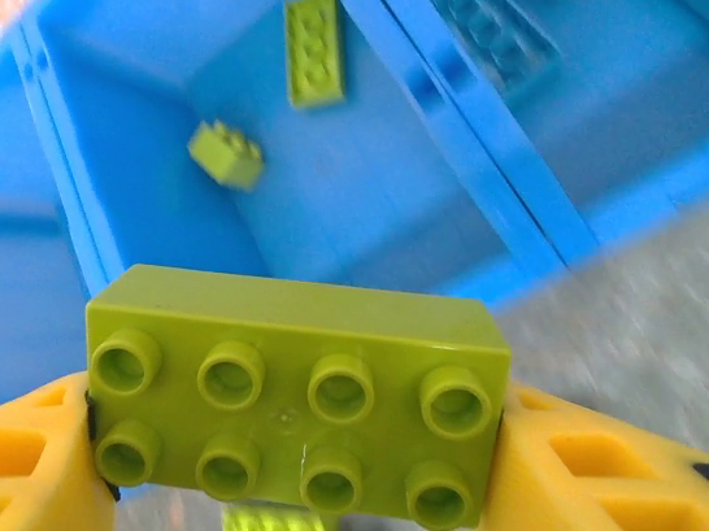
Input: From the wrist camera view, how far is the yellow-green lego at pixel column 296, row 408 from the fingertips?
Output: 0.019 meters
